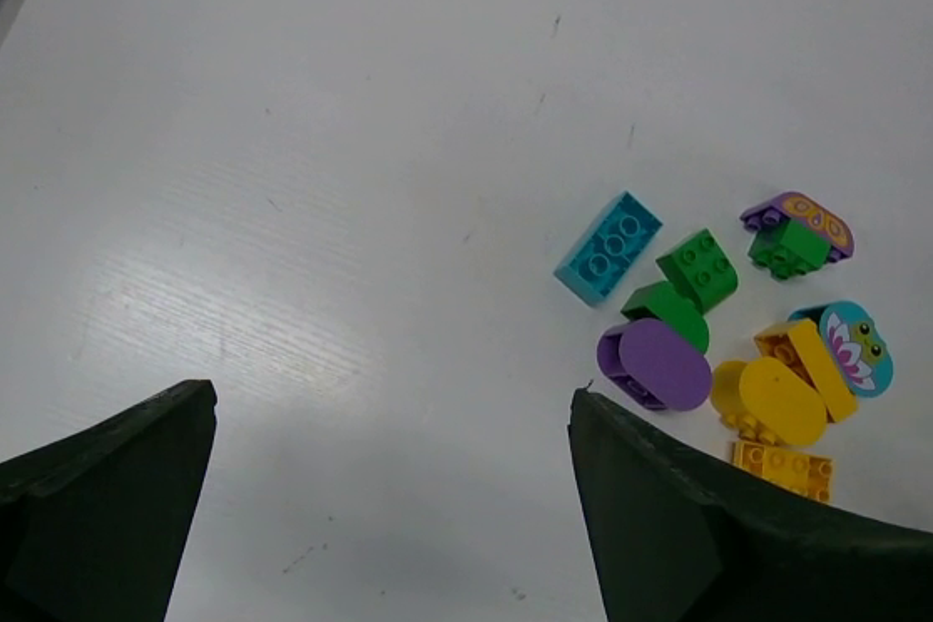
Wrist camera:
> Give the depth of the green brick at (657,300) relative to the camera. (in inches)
15.0 in.
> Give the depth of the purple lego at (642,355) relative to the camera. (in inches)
14.8 in.
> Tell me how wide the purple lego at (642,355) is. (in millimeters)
44 mm.
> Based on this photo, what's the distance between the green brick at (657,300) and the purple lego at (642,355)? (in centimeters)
3.4 cm.
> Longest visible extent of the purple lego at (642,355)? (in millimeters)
67 mm.
